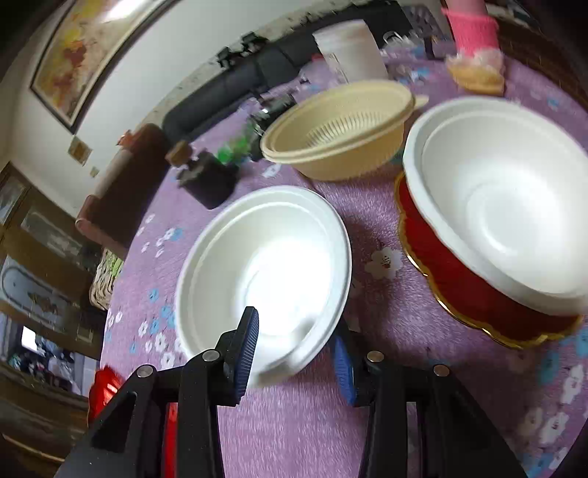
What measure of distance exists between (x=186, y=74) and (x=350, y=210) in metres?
1.658

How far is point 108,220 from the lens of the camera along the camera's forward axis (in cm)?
94.8

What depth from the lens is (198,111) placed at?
110.2cm

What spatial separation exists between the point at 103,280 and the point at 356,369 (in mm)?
2399

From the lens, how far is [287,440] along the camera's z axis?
0.108m

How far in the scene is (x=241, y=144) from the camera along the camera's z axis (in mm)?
287

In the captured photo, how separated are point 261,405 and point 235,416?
0.026 m

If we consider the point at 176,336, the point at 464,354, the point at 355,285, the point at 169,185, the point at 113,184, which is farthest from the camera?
the point at 113,184

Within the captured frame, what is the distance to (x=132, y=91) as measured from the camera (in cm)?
104.1

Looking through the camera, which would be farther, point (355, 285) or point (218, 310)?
point (218, 310)

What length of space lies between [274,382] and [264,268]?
99mm

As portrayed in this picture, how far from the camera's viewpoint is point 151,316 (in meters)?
0.243

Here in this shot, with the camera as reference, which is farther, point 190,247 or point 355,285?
point 190,247

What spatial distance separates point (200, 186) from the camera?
0.251 m

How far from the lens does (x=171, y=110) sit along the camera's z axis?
116.7cm

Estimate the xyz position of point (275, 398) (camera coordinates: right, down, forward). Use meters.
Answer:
(-0.010, 0.095, 0.127)

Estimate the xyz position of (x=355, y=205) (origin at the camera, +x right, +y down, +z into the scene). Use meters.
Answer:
(0.051, -0.038, 0.167)
